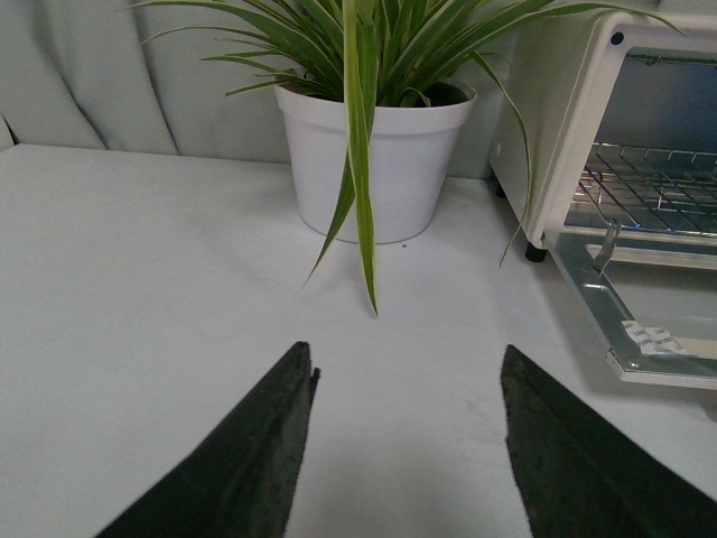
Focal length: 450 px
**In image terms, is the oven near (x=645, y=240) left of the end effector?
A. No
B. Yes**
A

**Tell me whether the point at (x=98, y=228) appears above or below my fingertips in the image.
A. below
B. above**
B

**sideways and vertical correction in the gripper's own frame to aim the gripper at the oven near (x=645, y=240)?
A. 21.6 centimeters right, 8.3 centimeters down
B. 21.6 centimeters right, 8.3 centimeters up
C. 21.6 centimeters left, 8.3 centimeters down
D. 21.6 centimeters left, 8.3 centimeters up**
A

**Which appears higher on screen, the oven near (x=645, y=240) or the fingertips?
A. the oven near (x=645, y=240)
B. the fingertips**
A

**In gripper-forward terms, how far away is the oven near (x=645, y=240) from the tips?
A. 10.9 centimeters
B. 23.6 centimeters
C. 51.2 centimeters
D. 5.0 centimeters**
B

